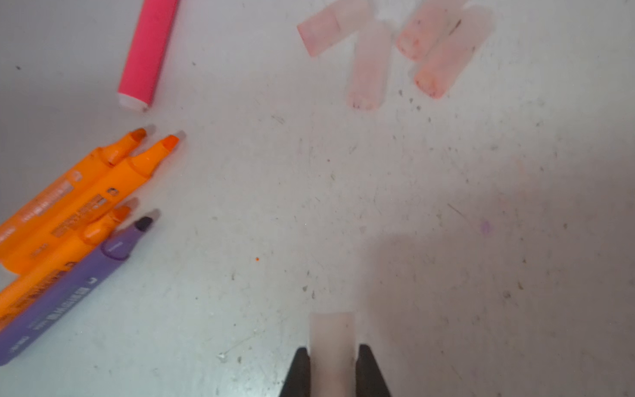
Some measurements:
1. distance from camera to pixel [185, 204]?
I'd say 16.0 centimetres.
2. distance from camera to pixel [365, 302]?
I'd say 12.9 centimetres.
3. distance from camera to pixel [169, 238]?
I'd say 16.0 centimetres.
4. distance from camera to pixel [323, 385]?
I'd say 8.7 centimetres.
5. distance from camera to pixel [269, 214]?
I'd say 14.6 centimetres.
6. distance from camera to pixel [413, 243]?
I'd say 12.7 centimetres.
